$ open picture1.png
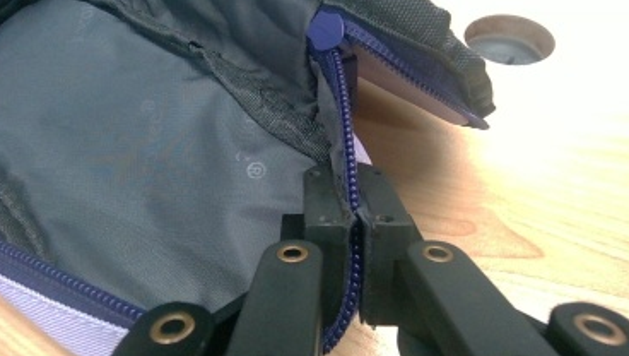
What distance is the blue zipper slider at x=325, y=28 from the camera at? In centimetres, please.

9.3 centimeters

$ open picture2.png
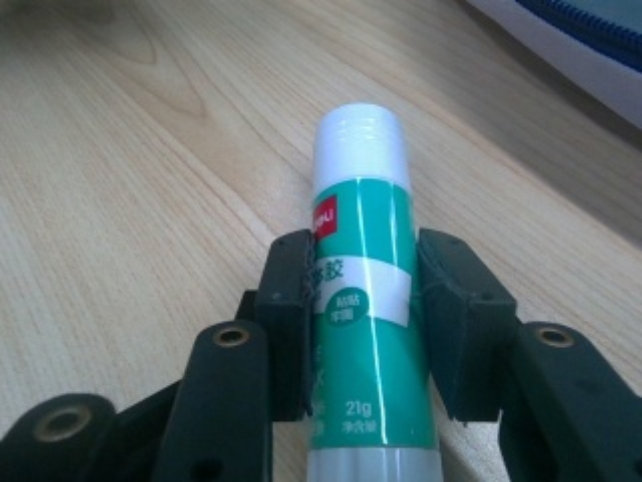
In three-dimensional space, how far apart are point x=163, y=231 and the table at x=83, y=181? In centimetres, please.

3.6 centimeters

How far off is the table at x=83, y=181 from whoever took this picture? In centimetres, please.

14.0 centimeters

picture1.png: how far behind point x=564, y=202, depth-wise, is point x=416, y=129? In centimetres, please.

3.0 centimeters

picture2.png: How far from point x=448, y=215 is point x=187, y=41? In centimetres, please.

12.6 centimeters

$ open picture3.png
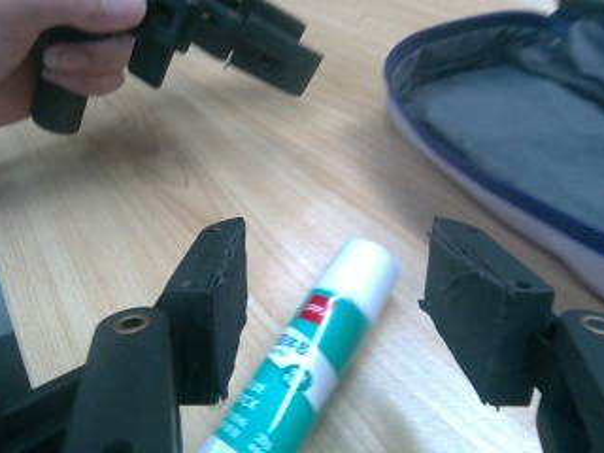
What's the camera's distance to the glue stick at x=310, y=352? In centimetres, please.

12.9 centimeters

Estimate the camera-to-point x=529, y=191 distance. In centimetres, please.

18.1 centimeters

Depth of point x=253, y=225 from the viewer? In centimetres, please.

19.8 centimeters

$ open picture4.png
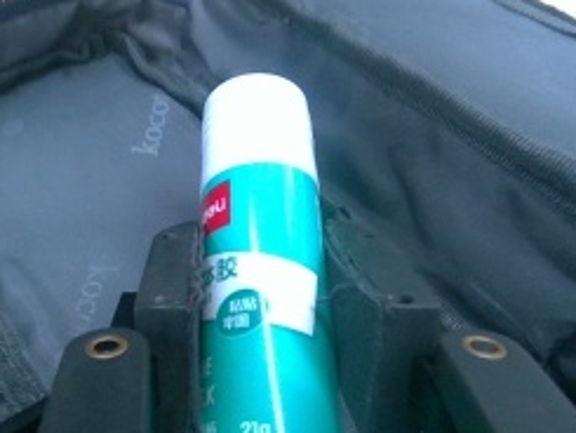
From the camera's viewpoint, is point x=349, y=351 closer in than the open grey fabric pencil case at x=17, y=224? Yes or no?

yes

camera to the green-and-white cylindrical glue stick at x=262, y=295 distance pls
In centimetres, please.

8.5 centimeters

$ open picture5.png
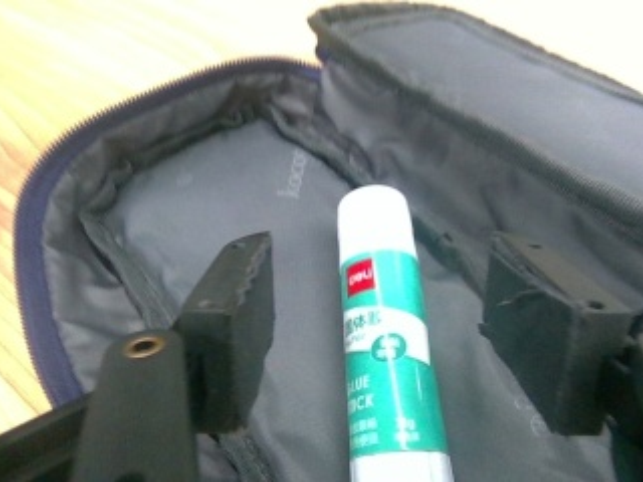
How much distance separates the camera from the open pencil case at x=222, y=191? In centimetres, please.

18.3 centimeters

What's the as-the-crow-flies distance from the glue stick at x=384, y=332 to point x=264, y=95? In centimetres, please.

13.1 centimeters

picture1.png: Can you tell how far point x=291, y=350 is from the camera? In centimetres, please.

4.9 centimeters

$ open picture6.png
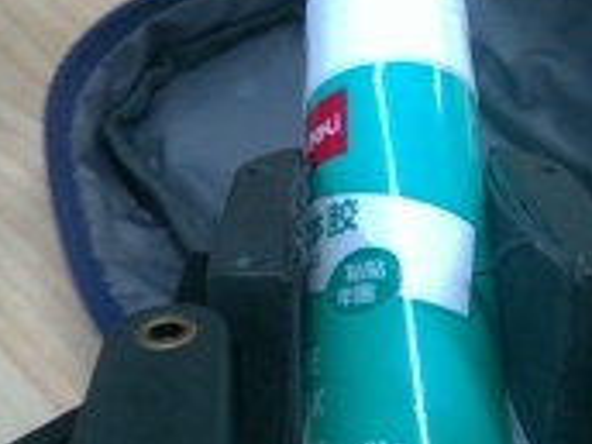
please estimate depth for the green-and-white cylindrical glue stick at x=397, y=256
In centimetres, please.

8.5 centimeters

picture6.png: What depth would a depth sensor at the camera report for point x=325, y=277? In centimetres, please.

8.8 centimeters

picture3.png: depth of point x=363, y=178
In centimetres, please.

21.2 centimeters

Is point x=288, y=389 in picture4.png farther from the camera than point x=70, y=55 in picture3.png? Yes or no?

no

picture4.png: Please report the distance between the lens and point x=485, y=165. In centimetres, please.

12.6 centimeters

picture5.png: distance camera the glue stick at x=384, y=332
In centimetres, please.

11.7 centimeters

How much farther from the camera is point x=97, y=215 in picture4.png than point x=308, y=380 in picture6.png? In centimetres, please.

6.2 centimeters

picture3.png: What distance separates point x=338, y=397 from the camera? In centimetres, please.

14.1 centimeters

